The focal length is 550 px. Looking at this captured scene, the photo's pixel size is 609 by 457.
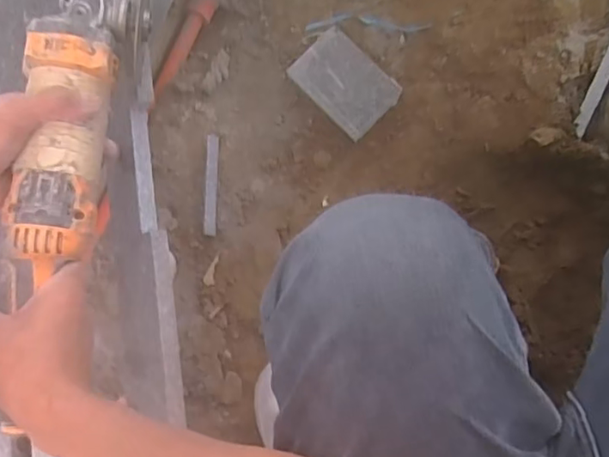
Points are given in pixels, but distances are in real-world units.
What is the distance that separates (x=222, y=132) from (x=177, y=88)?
0.079m

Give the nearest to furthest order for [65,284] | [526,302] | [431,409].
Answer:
[431,409] < [65,284] < [526,302]

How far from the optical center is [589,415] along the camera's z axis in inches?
14.38

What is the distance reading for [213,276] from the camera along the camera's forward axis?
26.31 inches

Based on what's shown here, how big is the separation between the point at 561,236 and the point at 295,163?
32.9cm

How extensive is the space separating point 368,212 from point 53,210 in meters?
0.253

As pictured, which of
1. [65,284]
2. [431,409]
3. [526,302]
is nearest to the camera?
[431,409]

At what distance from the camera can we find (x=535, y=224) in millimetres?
653

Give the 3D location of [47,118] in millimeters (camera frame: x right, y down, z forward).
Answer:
(-196, -84, 421)

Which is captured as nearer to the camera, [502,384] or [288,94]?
[502,384]

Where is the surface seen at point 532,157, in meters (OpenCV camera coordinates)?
(0.265, -0.082, 0.639)

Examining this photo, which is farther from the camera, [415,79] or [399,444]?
[415,79]

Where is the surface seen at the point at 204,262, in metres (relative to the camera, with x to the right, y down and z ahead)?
(-0.122, 0.041, 0.670)

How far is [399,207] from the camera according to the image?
0.997ft

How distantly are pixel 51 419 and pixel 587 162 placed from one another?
1.911 feet

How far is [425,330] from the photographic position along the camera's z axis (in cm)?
27.8

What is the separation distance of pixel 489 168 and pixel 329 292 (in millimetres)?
435

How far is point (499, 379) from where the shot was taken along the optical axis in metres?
0.299

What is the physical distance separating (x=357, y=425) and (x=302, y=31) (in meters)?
0.545

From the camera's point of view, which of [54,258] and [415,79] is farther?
[415,79]

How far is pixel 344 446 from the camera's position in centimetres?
30.3

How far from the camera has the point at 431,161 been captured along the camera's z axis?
67.0 cm

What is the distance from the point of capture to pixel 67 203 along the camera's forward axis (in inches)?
16.83
